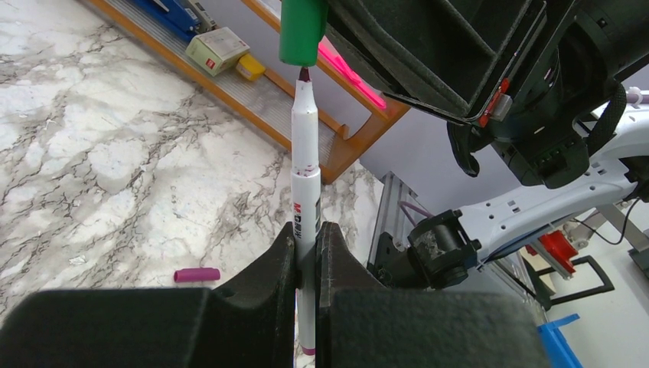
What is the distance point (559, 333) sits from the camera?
55.4 centimetres

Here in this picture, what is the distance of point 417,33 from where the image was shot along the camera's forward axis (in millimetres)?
109

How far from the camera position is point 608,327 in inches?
78.39

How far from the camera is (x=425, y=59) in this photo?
0.11 metres

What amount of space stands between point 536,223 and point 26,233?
51.8cm

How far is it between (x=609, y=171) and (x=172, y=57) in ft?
1.91

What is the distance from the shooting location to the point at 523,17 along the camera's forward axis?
123 millimetres

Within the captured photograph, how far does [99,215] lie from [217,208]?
0.395 ft

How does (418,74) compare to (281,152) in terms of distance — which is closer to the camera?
(418,74)

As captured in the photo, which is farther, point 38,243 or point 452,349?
point 38,243

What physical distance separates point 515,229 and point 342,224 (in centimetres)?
24.4

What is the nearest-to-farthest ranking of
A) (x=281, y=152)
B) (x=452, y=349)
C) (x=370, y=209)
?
1. (x=452, y=349)
2. (x=281, y=152)
3. (x=370, y=209)

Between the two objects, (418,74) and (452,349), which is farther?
(418,74)

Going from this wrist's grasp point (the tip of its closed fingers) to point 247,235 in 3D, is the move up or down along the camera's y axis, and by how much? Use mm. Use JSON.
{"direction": "down", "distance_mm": 38}

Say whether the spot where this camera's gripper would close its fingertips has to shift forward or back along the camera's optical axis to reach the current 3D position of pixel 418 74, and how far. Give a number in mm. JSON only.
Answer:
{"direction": "back", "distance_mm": 40}

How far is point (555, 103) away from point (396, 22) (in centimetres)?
16.5

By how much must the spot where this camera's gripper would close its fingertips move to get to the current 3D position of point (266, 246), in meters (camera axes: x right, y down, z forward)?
(-0.067, 0.052, 0.255)

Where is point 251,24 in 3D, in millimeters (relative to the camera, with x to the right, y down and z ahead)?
(-142, -305, 615)

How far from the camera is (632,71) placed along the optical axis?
0.20 metres

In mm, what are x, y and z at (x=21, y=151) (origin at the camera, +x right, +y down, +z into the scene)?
(-268, -32, 288)

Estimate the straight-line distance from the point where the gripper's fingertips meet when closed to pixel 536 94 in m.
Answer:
0.14

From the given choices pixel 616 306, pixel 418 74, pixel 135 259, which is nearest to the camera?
pixel 418 74

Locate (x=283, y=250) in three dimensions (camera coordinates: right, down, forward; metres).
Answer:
(-0.014, 0.020, 0.105)

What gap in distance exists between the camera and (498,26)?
0.12 metres

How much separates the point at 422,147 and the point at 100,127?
58.0 cm

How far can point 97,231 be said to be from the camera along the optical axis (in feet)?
0.95

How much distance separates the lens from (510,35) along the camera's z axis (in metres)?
0.12
